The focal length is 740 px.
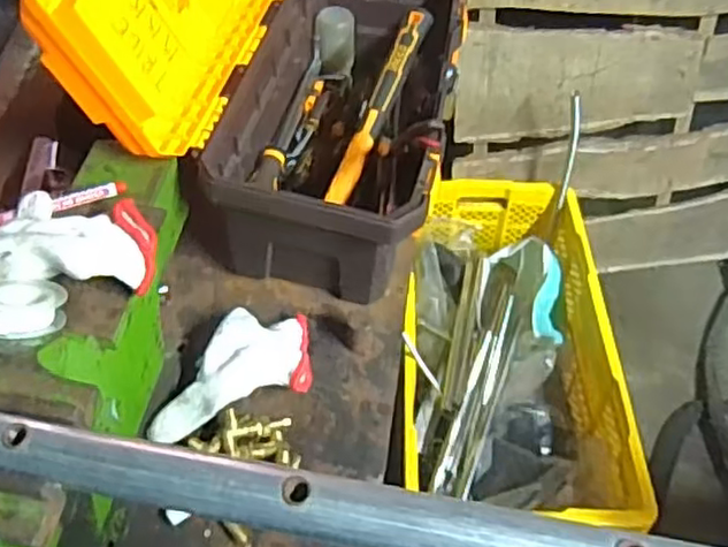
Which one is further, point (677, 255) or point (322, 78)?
point (677, 255)

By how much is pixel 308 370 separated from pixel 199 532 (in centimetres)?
16.2

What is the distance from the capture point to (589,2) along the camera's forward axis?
4.325ft

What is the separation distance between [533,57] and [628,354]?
699mm

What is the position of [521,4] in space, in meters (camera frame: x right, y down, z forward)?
(0.278, -0.482, 1.299)

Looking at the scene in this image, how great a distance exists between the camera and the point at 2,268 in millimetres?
520

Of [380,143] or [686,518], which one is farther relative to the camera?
[686,518]

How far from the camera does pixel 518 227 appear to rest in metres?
1.57

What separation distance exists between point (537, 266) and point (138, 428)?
0.92m

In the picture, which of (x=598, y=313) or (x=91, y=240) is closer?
(x=91, y=240)

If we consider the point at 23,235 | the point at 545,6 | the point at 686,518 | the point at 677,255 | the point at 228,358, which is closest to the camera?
the point at 23,235

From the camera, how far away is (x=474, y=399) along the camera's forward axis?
1.41 meters

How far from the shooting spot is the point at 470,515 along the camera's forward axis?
0.40m

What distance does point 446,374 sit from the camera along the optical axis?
1.44m

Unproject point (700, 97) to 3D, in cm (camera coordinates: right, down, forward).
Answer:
(65.0, -35.1, 148.9)

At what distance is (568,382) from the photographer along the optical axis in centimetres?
149.4

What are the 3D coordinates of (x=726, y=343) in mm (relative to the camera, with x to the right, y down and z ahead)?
(773, 136, 1746)

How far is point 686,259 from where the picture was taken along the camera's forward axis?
1.81m

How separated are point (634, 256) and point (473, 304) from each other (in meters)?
0.46

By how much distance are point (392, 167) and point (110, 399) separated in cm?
35.9

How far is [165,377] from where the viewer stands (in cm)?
70.3

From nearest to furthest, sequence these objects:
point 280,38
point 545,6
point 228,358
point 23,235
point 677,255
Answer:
point 23,235, point 228,358, point 280,38, point 545,6, point 677,255

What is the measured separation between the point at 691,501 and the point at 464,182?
0.73m
